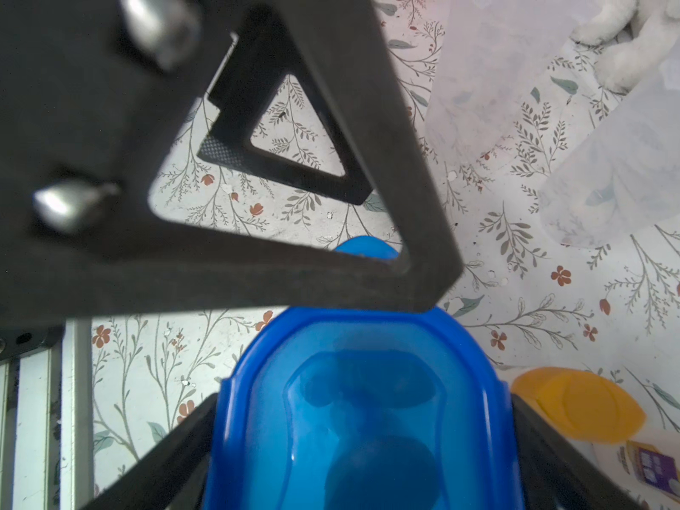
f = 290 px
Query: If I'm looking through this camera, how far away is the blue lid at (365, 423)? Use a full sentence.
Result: Along the camera's viewing axis, the blue lid at (365, 423) is 2.9 in out.
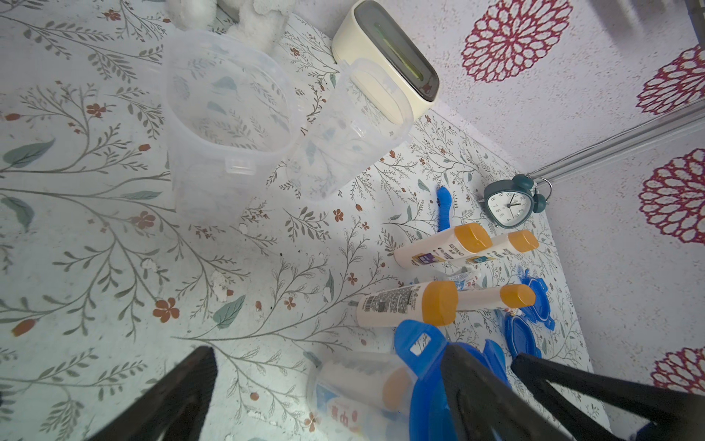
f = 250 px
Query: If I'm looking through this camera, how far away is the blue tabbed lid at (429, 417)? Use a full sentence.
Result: Along the camera's viewing axis, the blue tabbed lid at (429, 417) is 5.0 in out.
